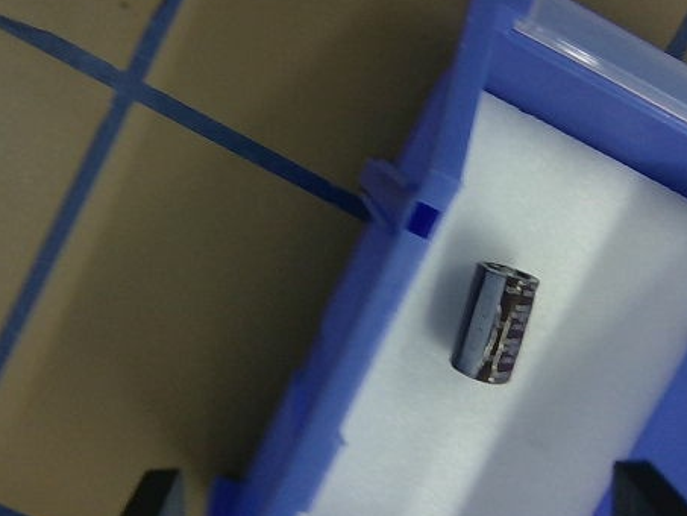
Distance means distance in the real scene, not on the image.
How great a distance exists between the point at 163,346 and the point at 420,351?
0.430ft

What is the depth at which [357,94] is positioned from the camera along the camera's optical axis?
33.1cm

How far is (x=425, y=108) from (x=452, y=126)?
0.09 metres

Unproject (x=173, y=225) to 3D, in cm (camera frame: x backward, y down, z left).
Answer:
(-33.8, -1.6, 8.2)

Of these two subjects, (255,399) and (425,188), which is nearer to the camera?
(425,188)

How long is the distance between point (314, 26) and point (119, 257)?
0.14 m

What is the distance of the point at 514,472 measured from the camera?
1.281 feet

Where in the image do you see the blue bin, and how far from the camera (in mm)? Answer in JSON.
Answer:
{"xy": [352, 358], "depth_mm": 249}

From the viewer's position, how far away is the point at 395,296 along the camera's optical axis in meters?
0.24

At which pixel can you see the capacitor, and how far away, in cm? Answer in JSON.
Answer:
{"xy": [496, 322], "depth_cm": 34.6}

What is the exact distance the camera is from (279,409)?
0.37 metres

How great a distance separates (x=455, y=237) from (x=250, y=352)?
0.12 meters

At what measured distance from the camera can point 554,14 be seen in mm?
298

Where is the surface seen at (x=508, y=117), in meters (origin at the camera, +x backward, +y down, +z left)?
(-0.344, -0.070, -0.082)

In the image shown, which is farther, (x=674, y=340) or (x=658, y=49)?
(x=674, y=340)

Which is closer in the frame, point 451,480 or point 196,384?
point 196,384

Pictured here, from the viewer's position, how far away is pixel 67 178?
32.9 cm

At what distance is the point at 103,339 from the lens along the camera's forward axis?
349mm

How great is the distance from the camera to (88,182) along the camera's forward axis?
13.00 inches
